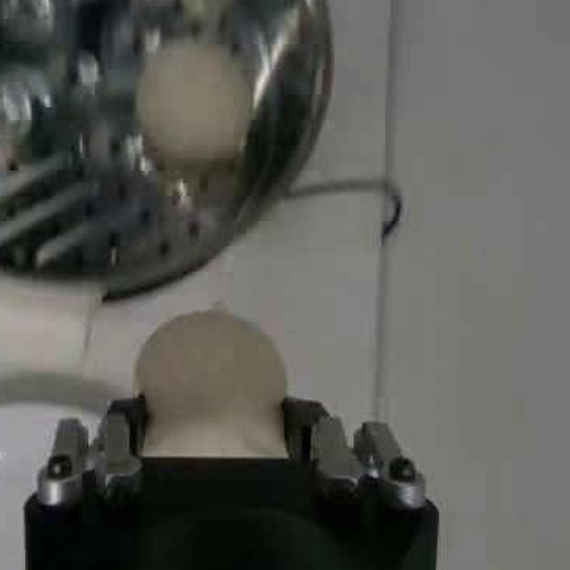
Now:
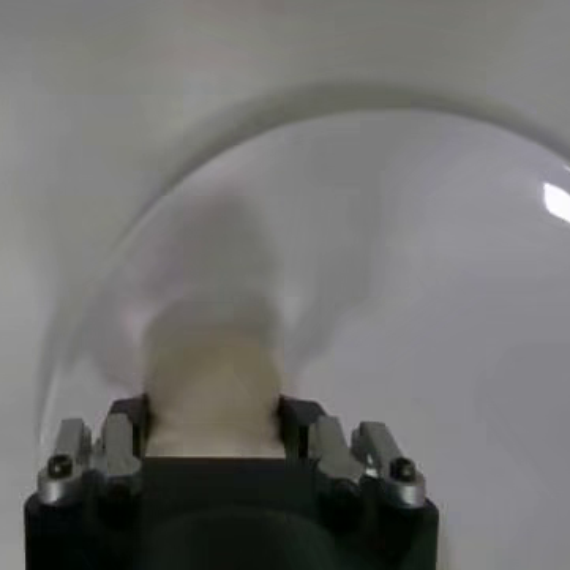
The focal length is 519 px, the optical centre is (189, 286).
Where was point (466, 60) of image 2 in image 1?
[118, 368]
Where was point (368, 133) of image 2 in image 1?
[36, 416]
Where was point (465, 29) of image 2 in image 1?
[120, 350]
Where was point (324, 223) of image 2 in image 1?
[6, 461]
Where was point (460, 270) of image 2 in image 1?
hidden
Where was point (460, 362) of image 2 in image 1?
hidden
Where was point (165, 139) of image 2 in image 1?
out of view
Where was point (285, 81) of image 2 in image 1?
[6, 368]
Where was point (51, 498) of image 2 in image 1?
on the gripper
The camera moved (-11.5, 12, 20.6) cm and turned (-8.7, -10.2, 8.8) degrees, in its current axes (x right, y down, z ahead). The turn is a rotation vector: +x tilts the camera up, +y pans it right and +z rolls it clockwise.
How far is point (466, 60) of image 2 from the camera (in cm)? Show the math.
In image 1: (118, 368)
Lens distortion: small
Without the rotation = (118, 368) rotated by (8.7, 10.2, -8.8) degrees = (218, 291)
Parallax in x = 218 − 466 = -248 px
Pixels from centre = 218 − 189 = 29 px
Depth = (focal length × move right − pixels from centre × move ahead) / parallax = (519 × (-11.5) − 29 × 20.6) / (-248) = (-5968.5 − 597.4) / (-248) = -6565.9 / (-248) = 26.5 cm
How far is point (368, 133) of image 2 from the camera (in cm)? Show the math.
In image 1: (36, 416)
Lens distortion: small
Without the rotation = (36, 416) rotated by (8.7, 10.2, -8.8) degrees = (149, 346)
Parallax in x = 149 − 368 = -219 px
Pixels from centre = 149 − 189 = -40 px
Depth = (focal length × move right − pixels from centre × move ahead) / parallax = (519 × (-11.5) − (-40) × 20.6) / (-219) = (-5968.5 − (-824)) / (-219) = -5144.5 / (-219) = 23.5 cm
